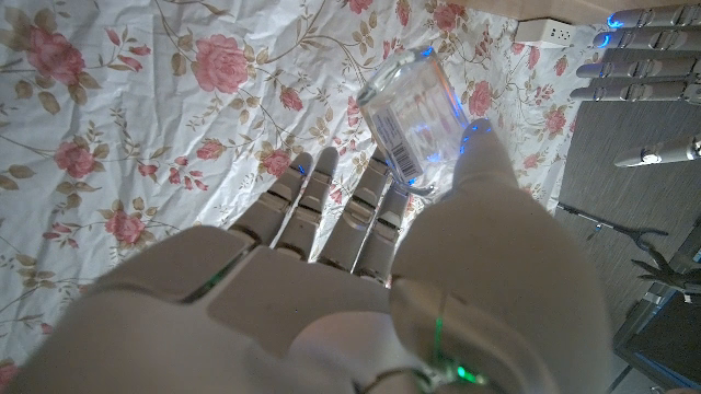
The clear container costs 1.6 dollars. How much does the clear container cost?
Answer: The clear container costs 1.6 dollars.
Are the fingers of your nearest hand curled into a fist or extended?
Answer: Mostly extended
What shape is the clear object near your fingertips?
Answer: It is roughly a rectangular block with rounded edges.
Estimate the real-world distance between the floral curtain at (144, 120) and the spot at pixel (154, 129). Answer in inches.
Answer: approx. 0.7 inches
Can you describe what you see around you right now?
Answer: A pale robotic hand is in the foreground, with a clear container bearing a barcode label near its fingertips. Behind it is a white fabric or sheet printed with pink roses and brown leaves. On the right, there are more robotic fingers, a grey floor and some dark equipment.
